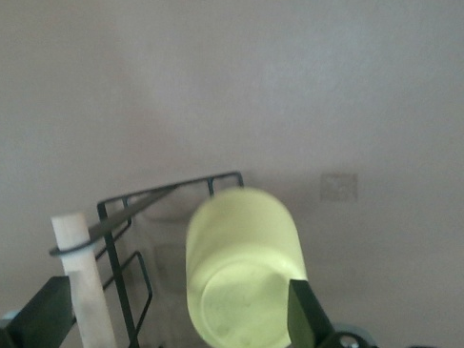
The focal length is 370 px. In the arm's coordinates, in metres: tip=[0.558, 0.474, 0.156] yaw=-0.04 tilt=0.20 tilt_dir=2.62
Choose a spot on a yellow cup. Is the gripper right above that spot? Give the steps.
Yellow cup: pixel (240, 277)
Going straight down, the gripper lands at: (187, 280)
Offset right in the picture ≈ 0.026 m
Offset up in the picture ≈ 0.005 m
Picture right, in the arm's axes = (cos(yaw), sin(yaw)) = (cos(-0.04), sin(-0.04)) = (0.999, -0.040)
Picture up, in the arm's axes = (-sin(yaw), cos(yaw)) = (0.040, 0.999)
Move = offset right · picture right + offset up · picture up = 0.026 · (0.999, -0.040) + 0.005 · (0.040, 0.999) = (0.026, 0.004) m
New position = tip + move = (0.558, 0.474) + (0.026, 0.004) = (0.584, 0.478) m
Distance to move = √(0.026² + 0.004²) = 0.026 m
Lined up (within 0.02 m)? 0.026 ≥ 0.02, so no
